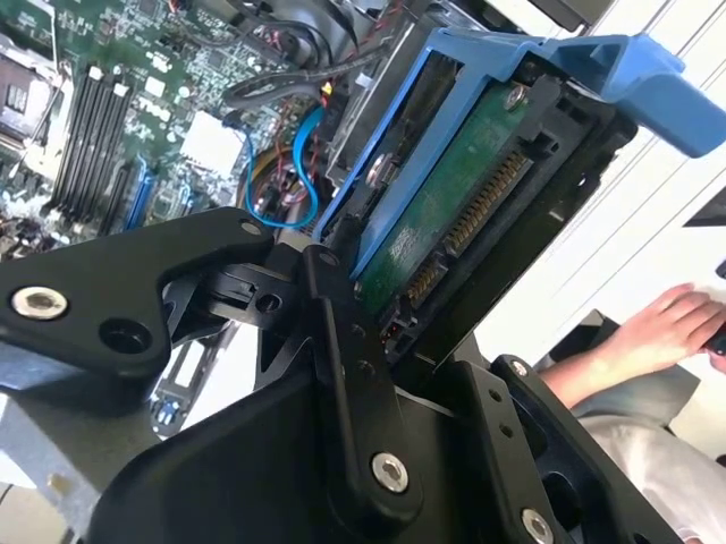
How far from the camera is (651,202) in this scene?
438 mm

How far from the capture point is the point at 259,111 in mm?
380

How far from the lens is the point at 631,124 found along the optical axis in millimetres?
80

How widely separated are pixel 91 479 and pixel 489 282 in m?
0.080

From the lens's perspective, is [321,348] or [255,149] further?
[255,149]

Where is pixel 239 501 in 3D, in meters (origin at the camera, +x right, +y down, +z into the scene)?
(-0.016, 0.030, 0.058)

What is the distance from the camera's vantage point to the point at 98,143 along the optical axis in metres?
0.395

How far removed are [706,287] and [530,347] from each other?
27.0 centimetres

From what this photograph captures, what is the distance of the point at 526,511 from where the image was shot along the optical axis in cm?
7.2

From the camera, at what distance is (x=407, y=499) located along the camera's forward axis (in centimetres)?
6.3

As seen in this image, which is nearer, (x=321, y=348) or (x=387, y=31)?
(x=321, y=348)

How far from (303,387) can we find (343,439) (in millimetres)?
17

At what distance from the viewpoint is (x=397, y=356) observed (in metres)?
0.112

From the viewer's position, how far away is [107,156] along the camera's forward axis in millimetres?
401

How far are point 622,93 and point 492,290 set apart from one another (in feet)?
0.148

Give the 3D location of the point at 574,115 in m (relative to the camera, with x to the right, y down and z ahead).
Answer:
(0.041, -0.030, 0.085)

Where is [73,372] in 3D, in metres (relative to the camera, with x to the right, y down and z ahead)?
(-0.039, 0.014, 0.060)

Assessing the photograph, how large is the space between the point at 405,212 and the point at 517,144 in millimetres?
39

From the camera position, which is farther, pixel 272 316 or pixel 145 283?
pixel 272 316

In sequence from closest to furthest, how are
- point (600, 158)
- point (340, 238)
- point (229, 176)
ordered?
point (600, 158), point (340, 238), point (229, 176)

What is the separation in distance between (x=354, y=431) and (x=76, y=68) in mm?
422

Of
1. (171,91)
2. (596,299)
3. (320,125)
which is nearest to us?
(320,125)

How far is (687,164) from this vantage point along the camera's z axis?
417 mm
